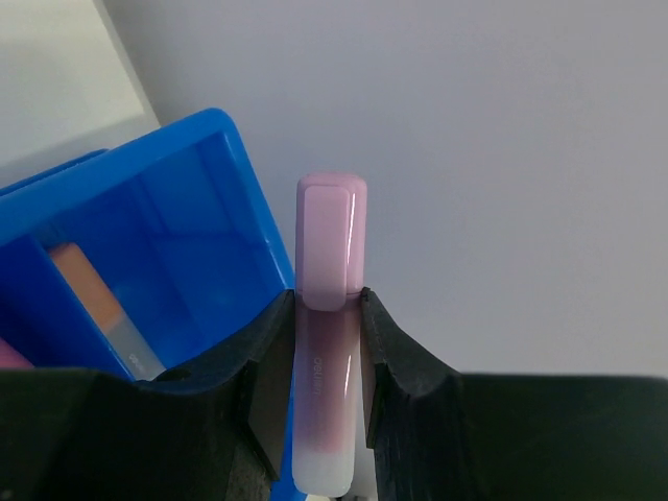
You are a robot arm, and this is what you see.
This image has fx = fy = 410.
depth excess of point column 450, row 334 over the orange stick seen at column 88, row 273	11.7 cm
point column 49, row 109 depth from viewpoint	19.5 cm
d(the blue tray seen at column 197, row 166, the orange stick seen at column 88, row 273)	6.9 cm
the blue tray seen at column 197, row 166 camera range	19.6 cm
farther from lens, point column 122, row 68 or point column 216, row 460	point column 122, row 68
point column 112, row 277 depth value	20.9 cm
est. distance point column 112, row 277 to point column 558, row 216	24.3 cm
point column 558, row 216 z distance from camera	22.8 cm
